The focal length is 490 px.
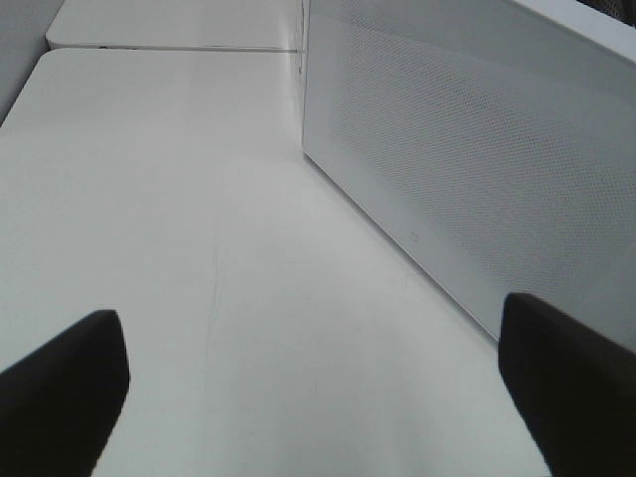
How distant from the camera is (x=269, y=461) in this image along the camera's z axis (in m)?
0.33

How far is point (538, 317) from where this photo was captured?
104mm

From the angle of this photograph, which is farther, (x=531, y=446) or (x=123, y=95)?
(x=123, y=95)

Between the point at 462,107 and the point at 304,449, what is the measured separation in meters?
0.25

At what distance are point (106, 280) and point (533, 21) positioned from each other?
0.37 meters

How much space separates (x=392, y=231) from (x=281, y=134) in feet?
0.62

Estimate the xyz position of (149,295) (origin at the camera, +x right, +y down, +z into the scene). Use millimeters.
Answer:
(-140, 66, 414)

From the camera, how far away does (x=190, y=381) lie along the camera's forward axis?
365 millimetres

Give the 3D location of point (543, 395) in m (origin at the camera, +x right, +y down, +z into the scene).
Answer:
(0.048, 0.037, 0.104)

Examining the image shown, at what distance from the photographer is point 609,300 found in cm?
28.5

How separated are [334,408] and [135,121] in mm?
400

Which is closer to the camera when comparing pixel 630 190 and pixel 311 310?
pixel 630 190

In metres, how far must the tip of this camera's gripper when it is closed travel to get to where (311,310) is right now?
0.29

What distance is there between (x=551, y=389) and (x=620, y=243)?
20.1 centimetres

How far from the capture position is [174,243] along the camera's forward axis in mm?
452

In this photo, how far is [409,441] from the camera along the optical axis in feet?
1.12

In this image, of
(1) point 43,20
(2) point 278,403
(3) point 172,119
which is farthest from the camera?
(1) point 43,20

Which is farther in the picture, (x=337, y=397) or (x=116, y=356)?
(x=337, y=397)

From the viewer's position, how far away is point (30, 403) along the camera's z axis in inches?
3.28

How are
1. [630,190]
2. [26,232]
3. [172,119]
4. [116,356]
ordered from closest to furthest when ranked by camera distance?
[116,356], [630,190], [26,232], [172,119]

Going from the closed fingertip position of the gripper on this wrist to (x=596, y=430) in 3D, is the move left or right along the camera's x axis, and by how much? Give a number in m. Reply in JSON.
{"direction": "right", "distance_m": 0.049}

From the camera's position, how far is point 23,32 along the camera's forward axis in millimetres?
634

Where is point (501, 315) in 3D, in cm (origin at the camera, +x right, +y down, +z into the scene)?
(14.0, 7.5, 37.5)

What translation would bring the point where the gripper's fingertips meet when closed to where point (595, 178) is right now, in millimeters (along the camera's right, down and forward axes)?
(148, -52, 141)

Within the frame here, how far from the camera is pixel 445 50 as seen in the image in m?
0.32

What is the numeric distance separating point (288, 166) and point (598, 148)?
0.33 metres

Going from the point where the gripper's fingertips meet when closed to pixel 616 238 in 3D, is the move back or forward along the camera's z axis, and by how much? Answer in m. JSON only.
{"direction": "forward", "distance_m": 0.145}
